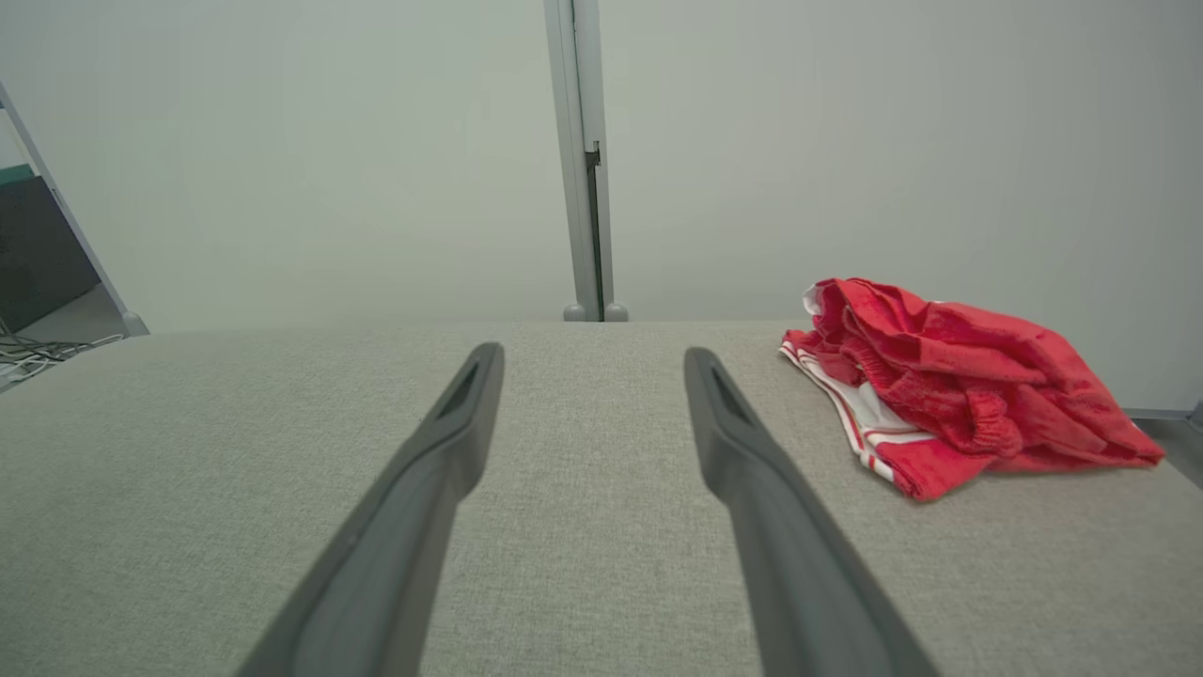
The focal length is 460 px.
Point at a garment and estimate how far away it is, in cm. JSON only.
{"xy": [979, 377], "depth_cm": 25.3}
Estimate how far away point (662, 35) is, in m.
0.581
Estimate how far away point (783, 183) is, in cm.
64.5
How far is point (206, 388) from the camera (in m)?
0.415
